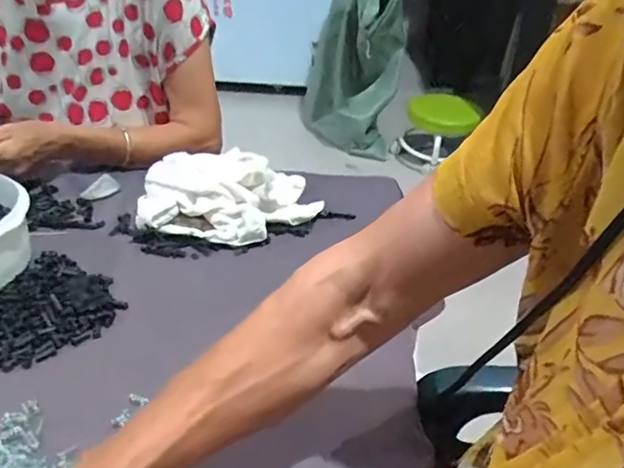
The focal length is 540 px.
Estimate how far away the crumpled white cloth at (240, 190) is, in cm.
64.1
